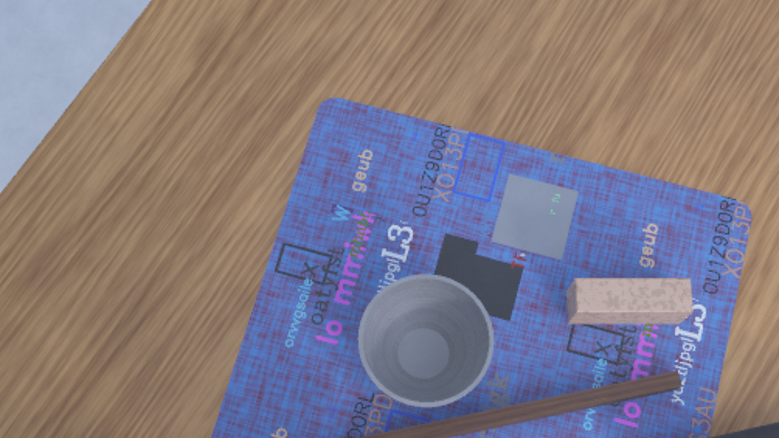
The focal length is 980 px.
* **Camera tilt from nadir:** 20°
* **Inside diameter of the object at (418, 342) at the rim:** 0.080 meters
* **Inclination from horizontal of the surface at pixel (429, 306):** 54°
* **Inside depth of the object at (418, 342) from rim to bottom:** 0.042 meters
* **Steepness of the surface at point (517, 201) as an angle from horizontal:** 0°
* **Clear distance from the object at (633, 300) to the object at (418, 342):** 0.059 meters
